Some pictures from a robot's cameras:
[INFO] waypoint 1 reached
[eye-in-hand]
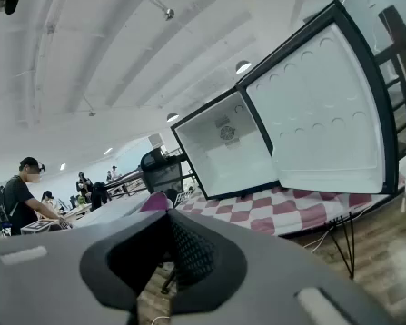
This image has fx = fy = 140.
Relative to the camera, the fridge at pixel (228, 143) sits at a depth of eighty-eight centimetres.
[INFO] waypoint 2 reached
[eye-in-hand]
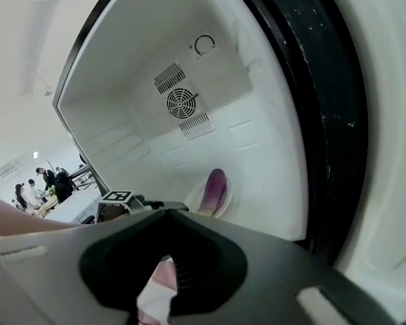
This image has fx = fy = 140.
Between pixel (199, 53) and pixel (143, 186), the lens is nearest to pixel (199, 53).
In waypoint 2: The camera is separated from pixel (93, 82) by twenty centimetres.
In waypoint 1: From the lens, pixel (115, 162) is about four hundred fifty-three centimetres away.
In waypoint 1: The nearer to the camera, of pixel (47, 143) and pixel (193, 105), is pixel (47, 143).
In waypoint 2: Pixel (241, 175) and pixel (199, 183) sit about fourteen centimetres from each other.
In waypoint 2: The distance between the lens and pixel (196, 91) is thirty-three centimetres.
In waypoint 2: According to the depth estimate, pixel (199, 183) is forty-seven centimetres from the camera.
